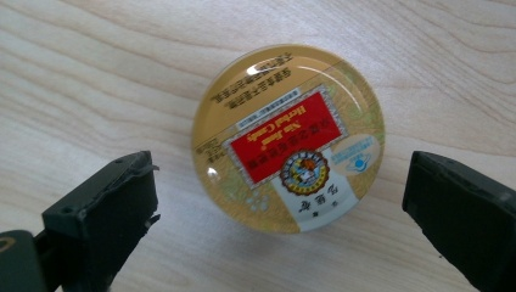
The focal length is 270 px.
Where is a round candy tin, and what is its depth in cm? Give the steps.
Position in the image: (289, 138)
Edges: (192, 138), (383, 138)
Span in pixels = 383 - 192 = 191 px
Physical span ≈ 6.9 cm
Distance from the camera = focal length · physical span / span in pixels = 270 · 6.9 / 191 = 9.8 cm
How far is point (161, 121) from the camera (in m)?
0.115
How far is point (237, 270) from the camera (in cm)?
13.4
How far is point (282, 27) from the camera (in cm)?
10.8
